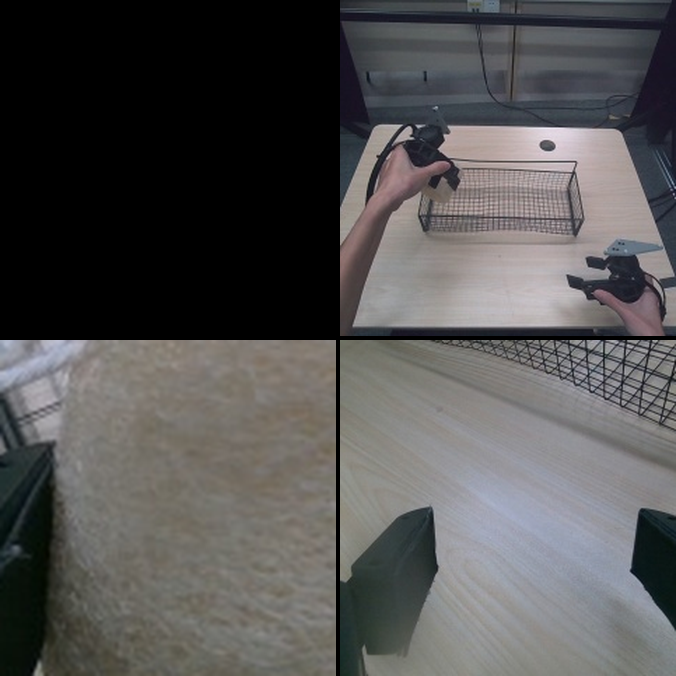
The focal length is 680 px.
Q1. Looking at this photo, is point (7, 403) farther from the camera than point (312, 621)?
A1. Yep.

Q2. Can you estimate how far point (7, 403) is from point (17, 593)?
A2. roughly 0.173 m

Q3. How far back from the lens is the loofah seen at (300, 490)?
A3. Close to 0.069 m.

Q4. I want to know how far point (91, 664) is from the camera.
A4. 0.081 m.

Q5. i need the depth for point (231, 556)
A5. Point (231, 556) sits about 0.072 m away.

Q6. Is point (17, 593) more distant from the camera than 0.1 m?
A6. Nope.

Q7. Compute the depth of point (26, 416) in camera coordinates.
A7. Around 0.242 m.

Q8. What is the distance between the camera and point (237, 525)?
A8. I'd estimate 0.071 m.

